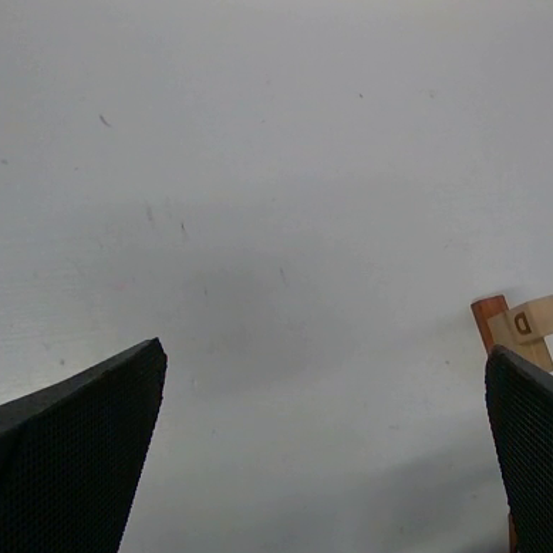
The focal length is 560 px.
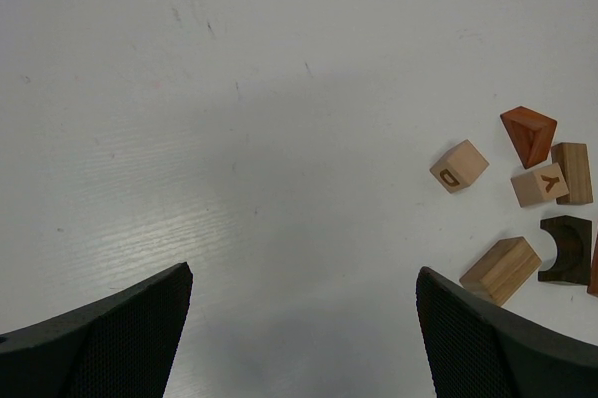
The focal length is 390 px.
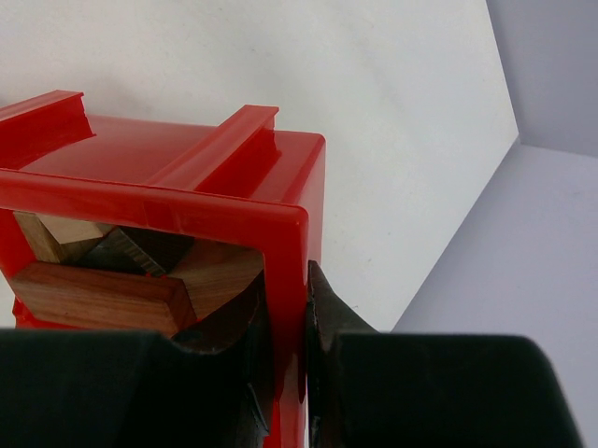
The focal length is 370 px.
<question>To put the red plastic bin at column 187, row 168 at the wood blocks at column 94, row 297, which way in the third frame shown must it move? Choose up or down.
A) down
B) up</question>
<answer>A)</answer>
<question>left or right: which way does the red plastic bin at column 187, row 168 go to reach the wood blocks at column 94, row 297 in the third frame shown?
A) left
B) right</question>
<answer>A)</answer>
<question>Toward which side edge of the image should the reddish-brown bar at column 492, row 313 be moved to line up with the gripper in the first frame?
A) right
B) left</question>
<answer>B)</answer>
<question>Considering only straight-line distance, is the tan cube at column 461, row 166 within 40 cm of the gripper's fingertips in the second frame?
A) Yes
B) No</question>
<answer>A)</answer>
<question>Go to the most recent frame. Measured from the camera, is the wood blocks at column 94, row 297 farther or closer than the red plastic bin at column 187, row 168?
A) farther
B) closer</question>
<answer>A)</answer>
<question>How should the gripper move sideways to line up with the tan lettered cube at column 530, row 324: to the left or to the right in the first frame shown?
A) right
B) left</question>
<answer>A)</answer>
